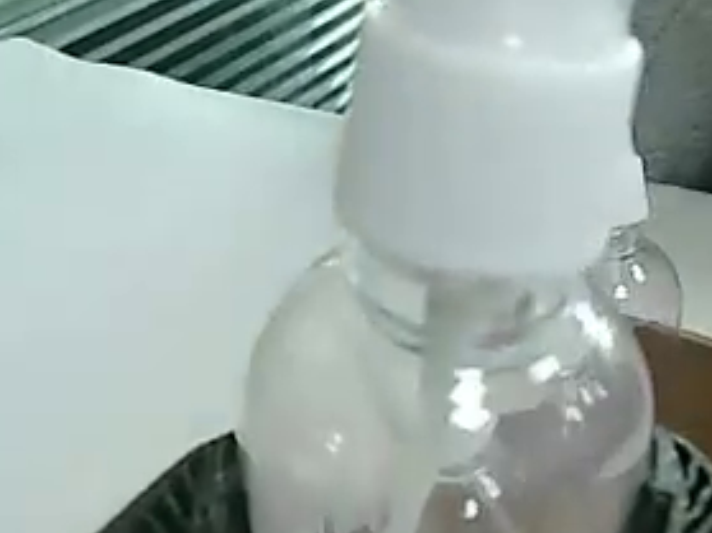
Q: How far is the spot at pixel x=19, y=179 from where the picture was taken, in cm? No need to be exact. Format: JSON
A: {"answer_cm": 65}
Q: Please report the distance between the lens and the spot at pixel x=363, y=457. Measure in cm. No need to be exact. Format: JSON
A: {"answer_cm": 12}
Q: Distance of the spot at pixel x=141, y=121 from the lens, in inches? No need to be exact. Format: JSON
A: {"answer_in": 27}
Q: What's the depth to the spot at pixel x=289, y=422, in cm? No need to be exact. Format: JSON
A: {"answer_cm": 12}
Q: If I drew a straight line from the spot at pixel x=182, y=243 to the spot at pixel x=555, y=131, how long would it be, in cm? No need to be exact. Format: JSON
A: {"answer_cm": 49}
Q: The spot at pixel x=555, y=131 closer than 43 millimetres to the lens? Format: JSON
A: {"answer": false}
